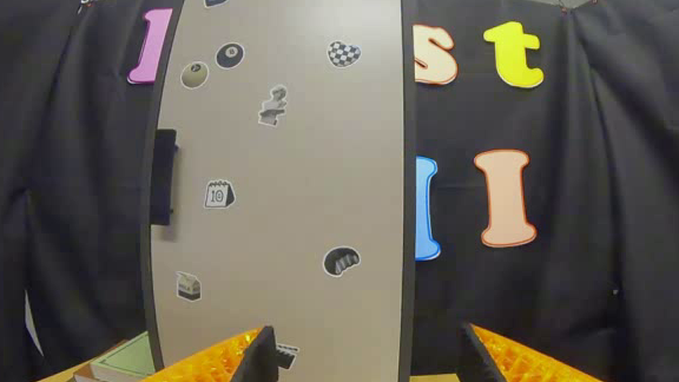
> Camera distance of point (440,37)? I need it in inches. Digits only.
42.5
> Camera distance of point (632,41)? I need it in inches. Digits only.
30.9
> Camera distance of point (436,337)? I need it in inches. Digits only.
36.8
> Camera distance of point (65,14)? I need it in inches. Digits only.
33.1
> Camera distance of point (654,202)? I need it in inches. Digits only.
29.0
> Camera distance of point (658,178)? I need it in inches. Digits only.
28.9
